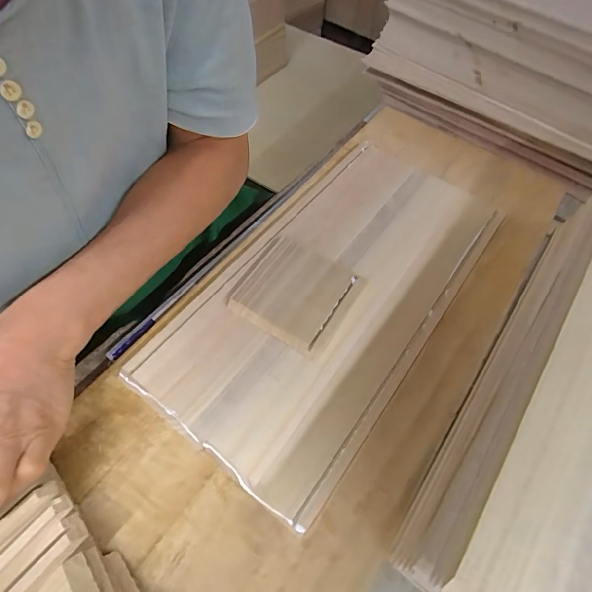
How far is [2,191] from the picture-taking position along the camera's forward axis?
0.674 ft

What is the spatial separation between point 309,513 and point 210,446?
0.086 m

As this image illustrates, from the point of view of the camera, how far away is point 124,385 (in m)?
0.300

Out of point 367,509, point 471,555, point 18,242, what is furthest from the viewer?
point 367,509

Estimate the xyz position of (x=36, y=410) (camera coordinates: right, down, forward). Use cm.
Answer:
(-16.9, 7.5, 23.6)

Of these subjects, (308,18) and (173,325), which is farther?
(308,18)

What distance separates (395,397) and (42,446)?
0.844 ft

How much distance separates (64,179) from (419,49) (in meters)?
0.439

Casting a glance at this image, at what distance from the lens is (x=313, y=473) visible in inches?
10.54

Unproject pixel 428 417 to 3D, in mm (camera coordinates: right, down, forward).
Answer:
(112, 102, 303)

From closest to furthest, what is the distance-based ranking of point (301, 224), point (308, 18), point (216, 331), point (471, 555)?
point (471, 555) < point (216, 331) < point (301, 224) < point (308, 18)

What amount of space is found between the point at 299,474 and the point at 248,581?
7.3 cm

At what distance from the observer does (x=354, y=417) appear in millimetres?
287

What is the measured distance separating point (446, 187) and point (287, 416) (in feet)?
1.083

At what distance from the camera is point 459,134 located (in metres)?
0.491

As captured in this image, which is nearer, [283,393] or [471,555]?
[471,555]

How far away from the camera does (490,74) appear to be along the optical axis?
42.1 cm

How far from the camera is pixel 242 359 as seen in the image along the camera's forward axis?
0.306 meters

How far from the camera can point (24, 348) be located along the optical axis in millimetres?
239

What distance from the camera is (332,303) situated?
0.331m

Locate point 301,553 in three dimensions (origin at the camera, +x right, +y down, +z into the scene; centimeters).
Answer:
(0.4, 17.7, 24.9)

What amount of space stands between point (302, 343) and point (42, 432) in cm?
19.1

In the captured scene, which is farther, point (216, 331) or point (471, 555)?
point (216, 331)
